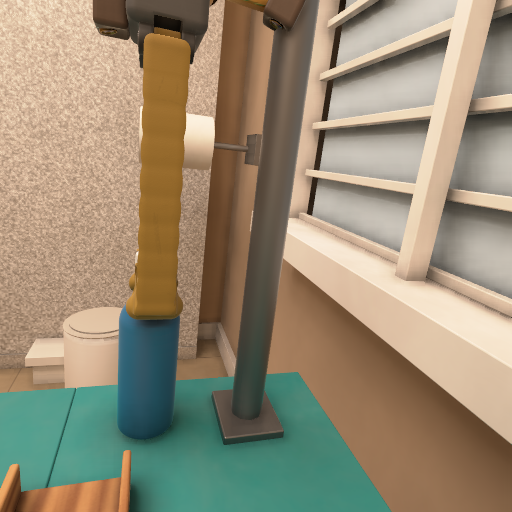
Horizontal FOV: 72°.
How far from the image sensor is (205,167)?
1.154m

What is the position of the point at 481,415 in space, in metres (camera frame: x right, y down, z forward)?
(0.197, 0.139, 0.310)

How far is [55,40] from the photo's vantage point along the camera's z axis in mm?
1303

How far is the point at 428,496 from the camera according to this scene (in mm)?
553

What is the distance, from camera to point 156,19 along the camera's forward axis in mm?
239

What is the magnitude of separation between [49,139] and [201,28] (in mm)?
1419

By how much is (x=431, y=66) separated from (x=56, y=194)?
1.408 metres

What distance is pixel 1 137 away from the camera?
52.72 inches

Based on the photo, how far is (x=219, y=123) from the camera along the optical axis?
173.5 cm

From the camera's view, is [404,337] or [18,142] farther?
[18,142]

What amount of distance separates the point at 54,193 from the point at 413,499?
1526 mm

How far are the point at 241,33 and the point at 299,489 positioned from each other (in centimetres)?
183.5

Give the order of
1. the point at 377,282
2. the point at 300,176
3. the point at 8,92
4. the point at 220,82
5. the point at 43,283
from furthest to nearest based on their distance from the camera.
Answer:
the point at 220,82, the point at 43,283, the point at 8,92, the point at 300,176, the point at 377,282

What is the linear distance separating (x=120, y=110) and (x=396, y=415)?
1.420 meters

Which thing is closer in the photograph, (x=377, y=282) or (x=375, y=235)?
(x=377, y=282)

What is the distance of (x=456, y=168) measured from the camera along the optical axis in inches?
19.46

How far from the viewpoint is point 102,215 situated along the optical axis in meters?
1.516

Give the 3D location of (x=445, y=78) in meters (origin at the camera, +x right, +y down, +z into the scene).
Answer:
(0.233, -0.218, 0.436)

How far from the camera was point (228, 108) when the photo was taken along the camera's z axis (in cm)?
172.8

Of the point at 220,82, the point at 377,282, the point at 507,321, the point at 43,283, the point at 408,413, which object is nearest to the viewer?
the point at 507,321

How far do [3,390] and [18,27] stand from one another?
1.384 metres

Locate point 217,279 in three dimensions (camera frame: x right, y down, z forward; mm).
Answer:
(-213, 130, 1963)

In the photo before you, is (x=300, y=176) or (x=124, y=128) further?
(x=124, y=128)
